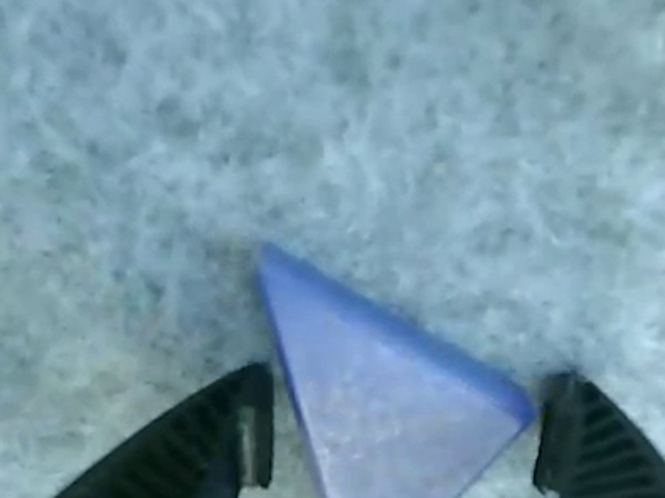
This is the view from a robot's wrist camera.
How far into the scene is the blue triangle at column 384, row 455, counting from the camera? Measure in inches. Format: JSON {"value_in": 4.4}
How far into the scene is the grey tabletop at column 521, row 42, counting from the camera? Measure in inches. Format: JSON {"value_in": 3.9}
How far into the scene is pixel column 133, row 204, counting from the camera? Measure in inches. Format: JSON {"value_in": 4.3}
